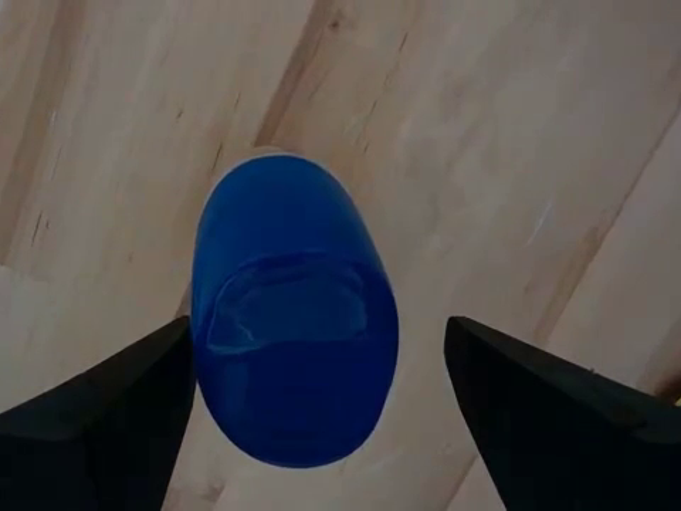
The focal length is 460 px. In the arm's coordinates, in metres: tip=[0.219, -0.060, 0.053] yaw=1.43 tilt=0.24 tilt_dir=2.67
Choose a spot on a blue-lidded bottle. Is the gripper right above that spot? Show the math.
Blue-lidded bottle: at (294, 311)
Spot straight below the gripper: (329, 340)
Gap right in the image ~ -0.010 m
Gap up in the image ~ 0.013 m
Image right, in the arm's axes = (cos(yaw), sin(yaw)) = (cos(1.43), sin(1.43)) = (0.140, 0.990)
Image up, in the arm's axes = (-sin(yaw), cos(yaw)) = (-0.990, 0.140)
Move = gap right * image right + gap up * image up = -0.010 * (0.140, 0.990) + 0.013 * (-0.990, 0.140) = (-0.014, -0.008) m
Target = tip + move = (0.219, -0.060) + (-0.014, -0.008) = (0.205, -0.068) m
Length of the move = sqrt((-0.014)**2 + (-0.008)**2) = 0.016 m
Lined up (within 0.02 m)? 0.016 < 0.02, so yes
